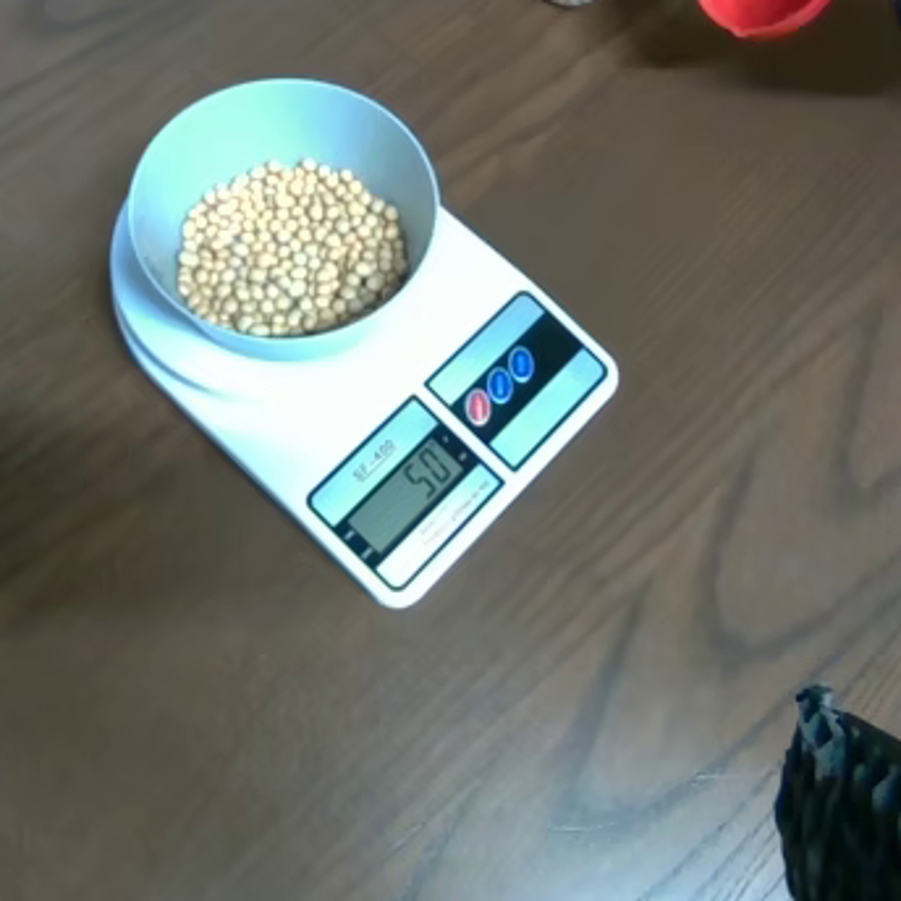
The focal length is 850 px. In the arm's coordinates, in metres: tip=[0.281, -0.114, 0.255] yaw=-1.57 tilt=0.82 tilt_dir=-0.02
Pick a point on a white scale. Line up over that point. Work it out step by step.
White scale: pixel (394, 438)
Where the gripper would land: (366, 772)
Gap right in the picture ≈ 0.008 m
Gap up in the picture ≈ 0.134 m
Picture right, in the arm's axes = (cos(yaw), sin(yaw)) = (cos(-1.57), sin(-1.57)) = (0.001, -1.000)
Picture up, in the arm's axes = (-sin(yaw), cos(yaw)) = (1.000, 0.001)
Move = gap right · picture right + gap up · picture up = 0.008 · (0.001, -1.000) + 0.134 · (1.000, 0.001) = (0.134, -0.008) m
Target = tip + move = (0.281, -0.114) + (0.134, -0.008) = (0.415, -0.122) m
Distance to move = √(0.134² + (-0.008)²) = 0.134 m
Lined up before the move (within 0.02 m)? 0.134 ≥ 0.02, so no
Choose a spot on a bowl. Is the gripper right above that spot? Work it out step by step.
Bowl: pixel (278, 119)
Where the gripper would land: (366, 772)
Gap right in the picture ≈ -0.043 m
Gap up in the picture ≈ 0.254 m
Picture right, in the arm's axes = (cos(yaw), sin(yaw)) = (cos(-1.57), sin(-1.57)) = (0.001, -1.000)
Picture up, in the arm's axes = (-sin(yaw), cos(yaw)) = (1.000, 0.001)
Move = gap right · picture right + gap up · picture up = -0.043 · (0.001, -1.000) + 0.254 · (1.000, 0.001) = (0.254, 0.043) m
Target = tip + move = (0.281, -0.114) + (0.254, 0.043) = (0.535, -0.071) m
Distance to move = √(0.254² + 0.043²) = 0.258 m
Lined up (within 0.02 m)? 0.258 ≥ 0.02, so no
